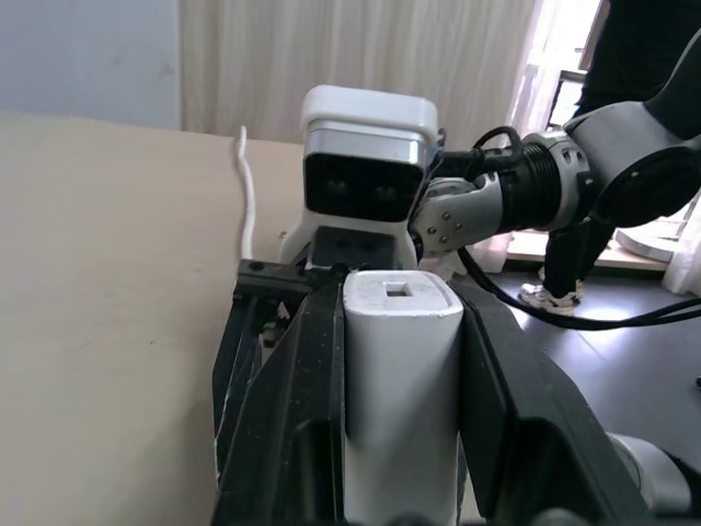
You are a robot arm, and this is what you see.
**Question:** Which is closer: the white charger at (400, 385), the spot at (264, 225)?
**Answer:** The white charger at (400, 385), by the look of it.

**Question:** What's the camera's distance to the spot at (496, 163)?
**Answer:** The camera is 26.4 cm from the spot at (496, 163).

**Question:** depth of the spot at (126, 368)
**Answer:** The camera is 19.5 cm from the spot at (126, 368).

**Question:** Need to know if the spot at (592, 422) is further from the camera than the spot at (370, 15).
**Answer:** No

**Question:** Let me know the depth of the spot at (371, 283).
**Answer:** 9.0 cm or so.

